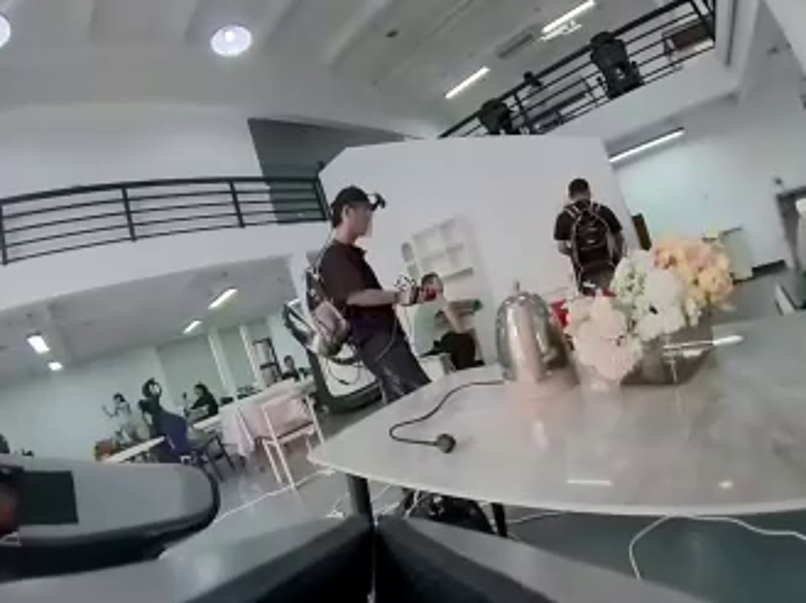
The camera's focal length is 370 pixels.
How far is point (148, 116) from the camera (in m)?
4.27
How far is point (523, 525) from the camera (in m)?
1.34
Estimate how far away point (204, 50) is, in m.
4.82
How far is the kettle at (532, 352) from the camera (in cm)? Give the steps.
True size ~ 18.6 cm
Edges: (532, 292), (532, 386)
Size in pixels = 386 - 292 = 94 px
Distance from the camera = focal length * true size / size in pixels = 370 * 18.6 / 94 = 73.2 cm
